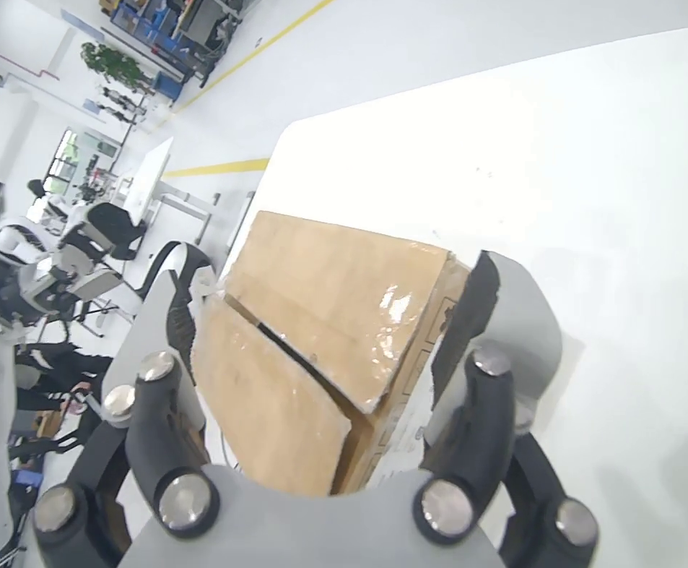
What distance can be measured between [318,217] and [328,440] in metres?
0.47

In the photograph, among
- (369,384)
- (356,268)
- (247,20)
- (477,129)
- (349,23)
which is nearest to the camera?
(369,384)

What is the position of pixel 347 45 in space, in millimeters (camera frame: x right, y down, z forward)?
(16, -1516, 2099)

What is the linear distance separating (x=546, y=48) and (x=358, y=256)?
1.30 m

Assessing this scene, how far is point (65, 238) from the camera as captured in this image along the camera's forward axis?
0.36 m

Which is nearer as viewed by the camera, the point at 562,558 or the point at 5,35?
the point at 562,558

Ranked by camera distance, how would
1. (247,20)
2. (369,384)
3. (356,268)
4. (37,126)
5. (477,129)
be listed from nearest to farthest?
(369,384) < (356,268) < (477,129) < (247,20) < (37,126)

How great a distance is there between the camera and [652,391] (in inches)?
10.02

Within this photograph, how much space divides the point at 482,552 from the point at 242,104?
3.77 meters

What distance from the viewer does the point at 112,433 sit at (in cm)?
8.0

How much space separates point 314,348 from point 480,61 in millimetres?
1462

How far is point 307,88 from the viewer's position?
2.29 m

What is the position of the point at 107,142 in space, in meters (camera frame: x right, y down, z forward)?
(-4.404, -2.617, 5.933)

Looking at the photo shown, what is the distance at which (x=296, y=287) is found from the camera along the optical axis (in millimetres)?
334

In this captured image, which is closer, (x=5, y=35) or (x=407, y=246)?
(x=407, y=246)

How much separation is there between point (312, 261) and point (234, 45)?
17.116 ft

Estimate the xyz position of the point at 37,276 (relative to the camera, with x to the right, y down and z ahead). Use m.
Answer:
(-0.327, -0.007, 0.340)

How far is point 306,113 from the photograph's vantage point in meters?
2.19

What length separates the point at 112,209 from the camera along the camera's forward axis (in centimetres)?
38.9

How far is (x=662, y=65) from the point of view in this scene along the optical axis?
301 millimetres

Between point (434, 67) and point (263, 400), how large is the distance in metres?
1.63

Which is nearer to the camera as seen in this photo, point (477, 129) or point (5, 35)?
point (477, 129)

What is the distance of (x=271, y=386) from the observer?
12.41 inches
